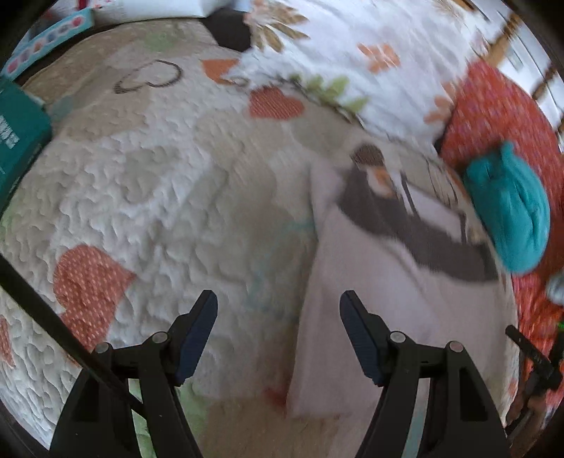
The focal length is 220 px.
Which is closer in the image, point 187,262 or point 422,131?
point 187,262

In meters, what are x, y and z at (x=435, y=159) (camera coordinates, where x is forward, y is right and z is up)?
(0.351, 0.331, 0.162)

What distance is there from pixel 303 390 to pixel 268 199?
163mm

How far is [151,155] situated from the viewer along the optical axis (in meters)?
0.171

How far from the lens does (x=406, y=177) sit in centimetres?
29.1

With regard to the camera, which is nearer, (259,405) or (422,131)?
(259,405)

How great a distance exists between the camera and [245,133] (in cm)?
22.2

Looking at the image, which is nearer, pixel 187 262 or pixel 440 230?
pixel 187 262

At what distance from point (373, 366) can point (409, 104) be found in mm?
385

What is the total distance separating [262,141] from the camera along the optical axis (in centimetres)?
22.6

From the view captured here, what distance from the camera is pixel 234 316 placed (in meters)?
0.144

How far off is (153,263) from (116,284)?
0.034 m

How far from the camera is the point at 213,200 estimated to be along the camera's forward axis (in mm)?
178

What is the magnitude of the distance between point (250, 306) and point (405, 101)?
37.8 cm

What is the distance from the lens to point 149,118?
0.607 ft

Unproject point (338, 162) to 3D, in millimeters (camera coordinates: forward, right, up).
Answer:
(253, 74, 91)

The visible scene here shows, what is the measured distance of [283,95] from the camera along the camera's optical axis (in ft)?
0.897

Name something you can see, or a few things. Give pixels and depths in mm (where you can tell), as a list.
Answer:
- red patterned cushion (492, 106)
- small garment (381, 299)
- quilted cover (158, 182): 164 mm
- dark green box (19, 141)
